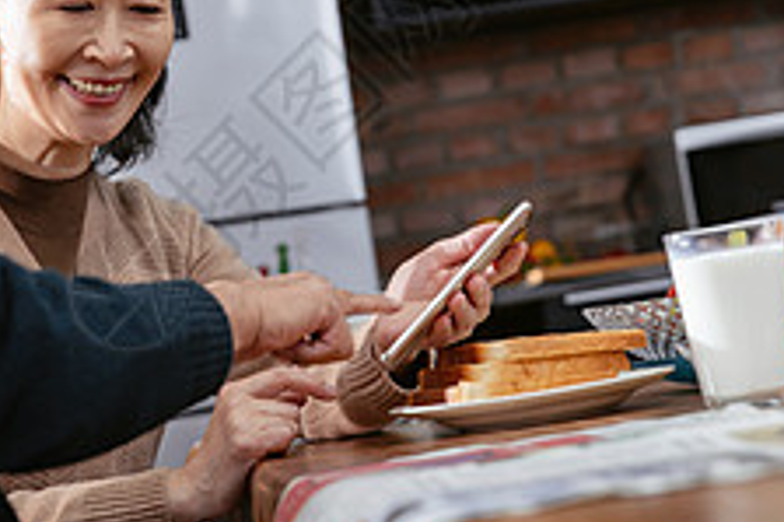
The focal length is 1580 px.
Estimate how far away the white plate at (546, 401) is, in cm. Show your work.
Endpoints: (398, 421), (666, 378)
Actual size ≈ 20.5 cm
Size in the image = √((666 - 398)² + (421 - 378)²) = 271 px
Distance = focal length × actual size / size in the image = 1580 × 20.5 / 271 = 119.5 cm
